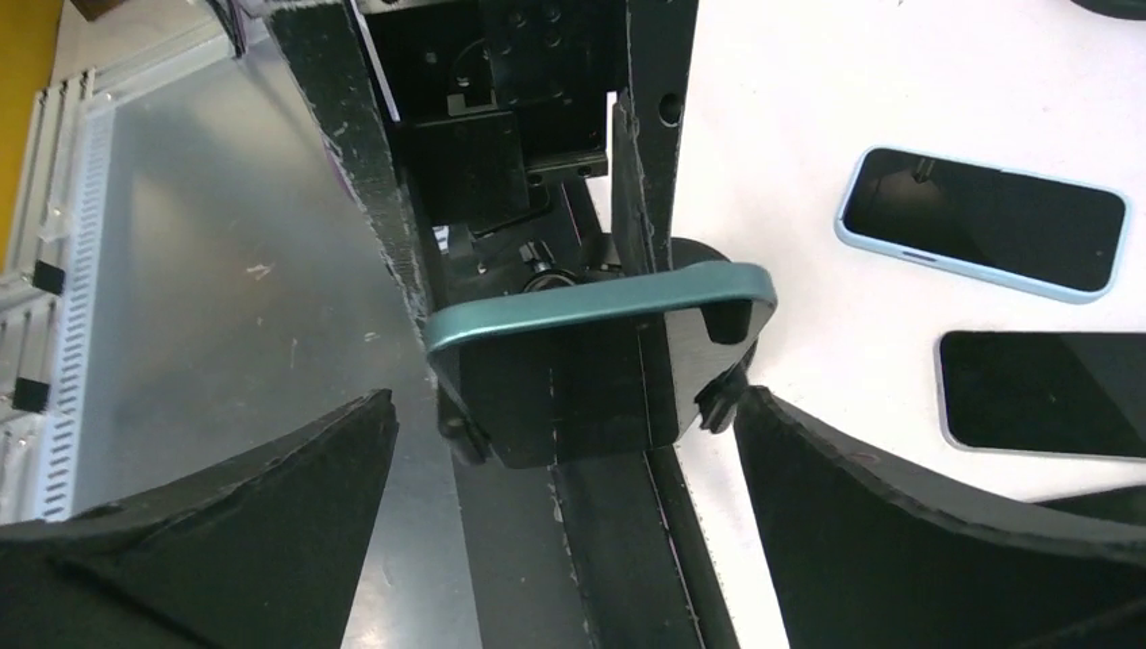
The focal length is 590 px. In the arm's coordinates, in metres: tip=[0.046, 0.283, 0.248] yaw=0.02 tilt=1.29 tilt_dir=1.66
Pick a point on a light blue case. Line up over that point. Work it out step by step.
Light blue case: pixel (1064, 294)
Going straight down, the gripper lands at: (569, 399)
Error right in the image ≈ 0.236 m
Error up in the image ≈ 0.108 m
Image right, in the arm's axes = (cos(yaw), sin(yaw)) = (cos(0.02), sin(0.02)) = (1.000, 0.020)
Image up, in the arm's axes = (-sin(yaw), cos(yaw)) = (-0.020, 1.000)
Move = error right · image right + error up · image up = 0.236 · (1.000, 0.020) + 0.108 · (-0.020, 1.000) = (0.234, 0.113) m
New position = tip + move = (0.046, 0.283) + (0.234, 0.113) = (0.280, 0.396) m
Distance to move = √(0.234² + 0.113²) = 0.260 m
Already lined up (within 0.02 m)? 0.260 ≥ 0.02, so no
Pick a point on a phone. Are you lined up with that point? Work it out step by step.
Phone: pixel (1012, 229)
Going straight down, the gripper lands at: (569, 399)
Error right in the image ≈ 0.221 m
Error up in the image ≈ 0.154 m
Image right, in the arm's axes = (cos(yaw), sin(yaw)) = (cos(0.02), sin(0.02)) = (1.000, 0.020)
Image up, in the arm's axes = (-sin(yaw), cos(yaw)) = (-0.020, 1.000)
Move = error right · image right + error up · image up = 0.221 · (1.000, 0.020) + 0.154 · (-0.020, 1.000) = (0.218, 0.158) m
New position = tip + move = (0.046, 0.283) + (0.218, 0.158) = (0.264, 0.441) m
Distance to move = √(0.218² + 0.158²) = 0.269 m
Lined up (within 0.02 m)? 0.269 ≥ 0.02, so no
